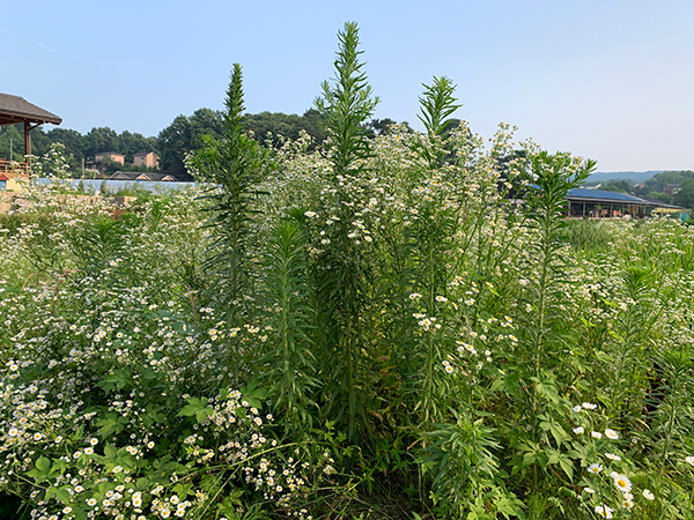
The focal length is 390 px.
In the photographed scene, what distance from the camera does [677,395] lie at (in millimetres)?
2264

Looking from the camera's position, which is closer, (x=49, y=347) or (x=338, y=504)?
(x=338, y=504)

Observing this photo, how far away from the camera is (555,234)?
2.35 metres

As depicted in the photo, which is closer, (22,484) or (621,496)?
(621,496)

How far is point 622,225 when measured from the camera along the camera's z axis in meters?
7.45

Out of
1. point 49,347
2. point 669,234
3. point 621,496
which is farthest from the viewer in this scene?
point 669,234

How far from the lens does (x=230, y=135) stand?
2.41 meters

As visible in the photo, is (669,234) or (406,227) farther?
(669,234)

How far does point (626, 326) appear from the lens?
235cm

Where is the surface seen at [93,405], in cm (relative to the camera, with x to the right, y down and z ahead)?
(-171, 98, 262)

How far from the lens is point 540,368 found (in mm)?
2410

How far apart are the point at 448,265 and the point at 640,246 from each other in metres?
5.58

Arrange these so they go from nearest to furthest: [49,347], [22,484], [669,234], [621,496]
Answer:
[621,496] < [22,484] < [49,347] < [669,234]

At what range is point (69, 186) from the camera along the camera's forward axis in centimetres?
647

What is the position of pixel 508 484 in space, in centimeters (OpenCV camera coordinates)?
(102, 142, 245)

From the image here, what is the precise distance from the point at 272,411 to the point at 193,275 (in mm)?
1480

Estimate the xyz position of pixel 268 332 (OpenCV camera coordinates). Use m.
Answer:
(-0.50, 0.46, 2.47)

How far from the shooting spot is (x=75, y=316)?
9.64 ft

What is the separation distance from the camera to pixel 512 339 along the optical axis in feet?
7.37

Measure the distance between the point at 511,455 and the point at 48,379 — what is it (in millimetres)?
3049

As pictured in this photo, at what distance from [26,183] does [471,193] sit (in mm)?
6037

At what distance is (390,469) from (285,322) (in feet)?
4.24

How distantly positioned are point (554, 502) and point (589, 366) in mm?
864
